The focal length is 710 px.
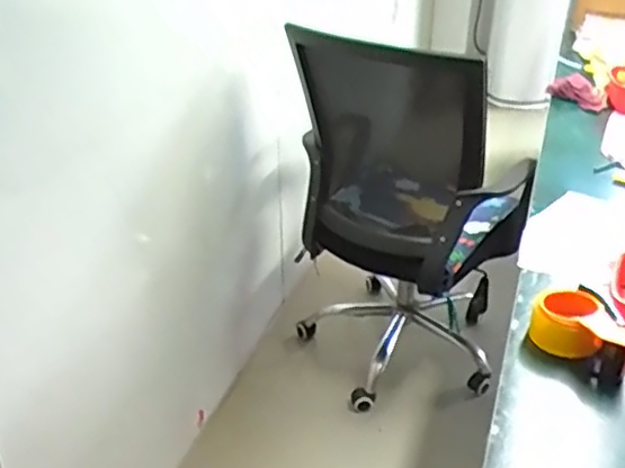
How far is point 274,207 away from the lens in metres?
2.135

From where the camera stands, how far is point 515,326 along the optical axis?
1006 mm

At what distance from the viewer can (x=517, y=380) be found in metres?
0.905

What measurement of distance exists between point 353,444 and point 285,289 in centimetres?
57.1

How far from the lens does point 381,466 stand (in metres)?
1.826

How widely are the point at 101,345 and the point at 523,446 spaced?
0.960 metres

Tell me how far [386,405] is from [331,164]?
713 mm

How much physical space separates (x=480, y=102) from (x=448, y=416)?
92.6cm

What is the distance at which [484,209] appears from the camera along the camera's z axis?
1.841 m

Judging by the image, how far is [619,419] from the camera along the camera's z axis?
0.860m

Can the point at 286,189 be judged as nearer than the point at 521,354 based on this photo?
No

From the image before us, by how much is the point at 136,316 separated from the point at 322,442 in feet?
2.325

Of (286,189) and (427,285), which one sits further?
(286,189)

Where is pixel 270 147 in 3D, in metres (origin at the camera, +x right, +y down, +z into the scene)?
(-0.116, -0.241, 1.985)

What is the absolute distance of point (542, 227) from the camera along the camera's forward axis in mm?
1244

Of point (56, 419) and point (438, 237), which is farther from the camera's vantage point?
point (438, 237)

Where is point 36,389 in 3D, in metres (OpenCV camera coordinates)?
(-0.547, 0.309, 1.418)

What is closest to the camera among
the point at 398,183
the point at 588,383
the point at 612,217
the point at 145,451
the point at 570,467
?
the point at 570,467

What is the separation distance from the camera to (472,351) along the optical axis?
202.9 centimetres

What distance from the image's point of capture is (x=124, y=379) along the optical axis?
1487 millimetres

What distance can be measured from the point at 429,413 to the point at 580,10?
1491mm

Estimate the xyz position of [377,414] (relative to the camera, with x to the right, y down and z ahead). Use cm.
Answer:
(18.5, 51.1, 199.6)

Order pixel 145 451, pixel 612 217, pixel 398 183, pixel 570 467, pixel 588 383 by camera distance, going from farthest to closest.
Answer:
pixel 398 183
pixel 145 451
pixel 612 217
pixel 588 383
pixel 570 467
